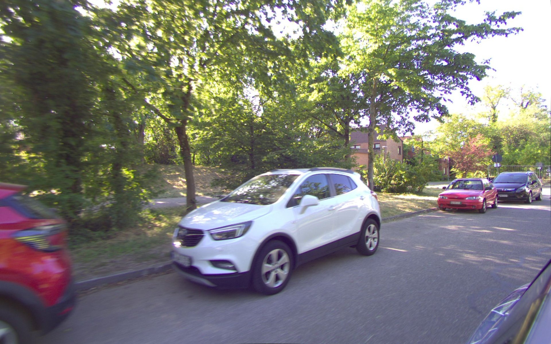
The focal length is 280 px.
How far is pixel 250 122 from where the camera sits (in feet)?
37.9

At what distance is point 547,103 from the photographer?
37.5 m

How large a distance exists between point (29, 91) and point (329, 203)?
5.45 meters

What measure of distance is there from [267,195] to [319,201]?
2.82ft

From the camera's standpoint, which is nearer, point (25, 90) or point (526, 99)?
point (25, 90)

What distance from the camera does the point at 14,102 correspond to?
532 cm

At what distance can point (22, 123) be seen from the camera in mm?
4699

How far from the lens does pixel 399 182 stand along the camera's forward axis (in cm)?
1855

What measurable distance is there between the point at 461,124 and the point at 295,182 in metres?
43.0

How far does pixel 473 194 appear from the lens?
1116 cm

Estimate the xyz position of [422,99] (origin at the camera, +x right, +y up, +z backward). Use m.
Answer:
(8.06, 3.55, -15.24)

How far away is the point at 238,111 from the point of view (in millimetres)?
12781

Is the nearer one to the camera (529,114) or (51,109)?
(51,109)

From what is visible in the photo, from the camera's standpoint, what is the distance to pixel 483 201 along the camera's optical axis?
10998mm

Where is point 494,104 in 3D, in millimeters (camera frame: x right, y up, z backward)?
(32668, 9157, -41890)

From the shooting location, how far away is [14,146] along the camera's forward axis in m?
4.86

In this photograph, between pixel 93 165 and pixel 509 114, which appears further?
pixel 509 114

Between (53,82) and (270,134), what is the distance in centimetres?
695

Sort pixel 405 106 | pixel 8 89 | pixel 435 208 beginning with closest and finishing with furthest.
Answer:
pixel 8 89 → pixel 435 208 → pixel 405 106

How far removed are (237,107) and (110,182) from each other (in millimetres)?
6619

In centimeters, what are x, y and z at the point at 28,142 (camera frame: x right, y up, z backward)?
(-437, 46, -512)

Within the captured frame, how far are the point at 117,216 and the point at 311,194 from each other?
463 centimetres

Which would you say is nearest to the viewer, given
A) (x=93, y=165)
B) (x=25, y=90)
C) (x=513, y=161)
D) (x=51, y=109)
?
(x=25, y=90)
